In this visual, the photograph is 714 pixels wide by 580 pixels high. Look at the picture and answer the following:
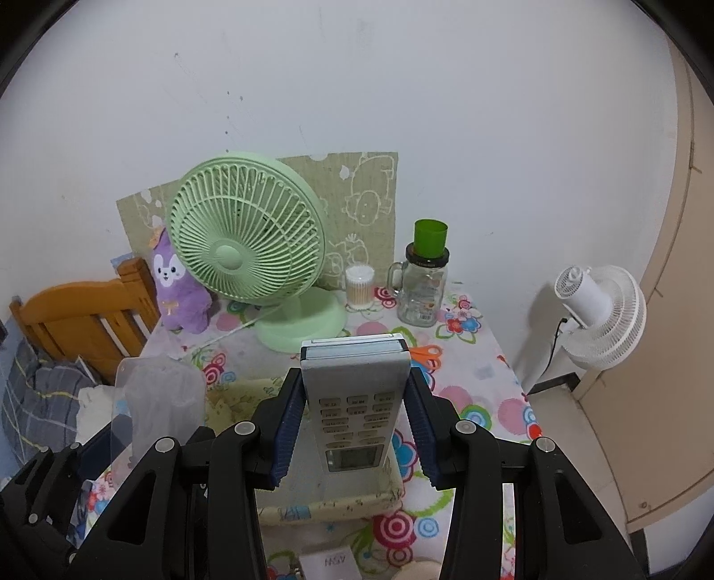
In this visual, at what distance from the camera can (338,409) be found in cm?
11.8

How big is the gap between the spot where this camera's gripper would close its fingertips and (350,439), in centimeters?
3.7

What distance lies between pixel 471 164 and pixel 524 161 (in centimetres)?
13.2

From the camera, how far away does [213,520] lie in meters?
0.04

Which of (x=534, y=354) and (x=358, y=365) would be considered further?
(x=534, y=354)

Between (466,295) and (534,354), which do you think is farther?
(534,354)

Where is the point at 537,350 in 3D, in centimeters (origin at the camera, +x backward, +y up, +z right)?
(-84.7, -16.5, 67.5)

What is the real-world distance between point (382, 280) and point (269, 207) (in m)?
0.37

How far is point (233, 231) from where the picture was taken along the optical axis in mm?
265

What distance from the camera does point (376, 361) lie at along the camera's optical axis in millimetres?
105

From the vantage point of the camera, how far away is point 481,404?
35.7cm

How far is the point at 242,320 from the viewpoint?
1.703 ft

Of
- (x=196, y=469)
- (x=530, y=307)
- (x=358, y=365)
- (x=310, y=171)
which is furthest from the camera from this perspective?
(x=530, y=307)

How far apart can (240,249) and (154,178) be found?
0.34 metres

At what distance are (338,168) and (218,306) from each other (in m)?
0.38

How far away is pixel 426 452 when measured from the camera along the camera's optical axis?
75 mm

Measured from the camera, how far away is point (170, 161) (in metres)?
0.38

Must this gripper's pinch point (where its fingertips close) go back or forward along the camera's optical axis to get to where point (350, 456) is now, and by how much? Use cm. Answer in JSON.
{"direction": "forward", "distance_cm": 2.3}

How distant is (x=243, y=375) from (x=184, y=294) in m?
0.20

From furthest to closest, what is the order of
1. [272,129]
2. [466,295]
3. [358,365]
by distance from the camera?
[466,295]
[272,129]
[358,365]

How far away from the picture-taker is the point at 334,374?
10.5 cm

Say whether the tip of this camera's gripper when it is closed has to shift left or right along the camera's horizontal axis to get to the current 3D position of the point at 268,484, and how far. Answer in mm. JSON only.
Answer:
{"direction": "left", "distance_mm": 26}

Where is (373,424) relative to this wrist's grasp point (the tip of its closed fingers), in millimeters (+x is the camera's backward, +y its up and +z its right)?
(-1, -24, 8)

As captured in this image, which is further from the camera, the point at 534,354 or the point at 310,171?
the point at 534,354

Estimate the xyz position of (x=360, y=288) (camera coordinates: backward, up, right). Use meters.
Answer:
(-0.503, 0.032, 0.010)

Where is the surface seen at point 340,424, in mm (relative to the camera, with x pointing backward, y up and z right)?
(-126, -58, -7)

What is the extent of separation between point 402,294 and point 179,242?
14.03 inches
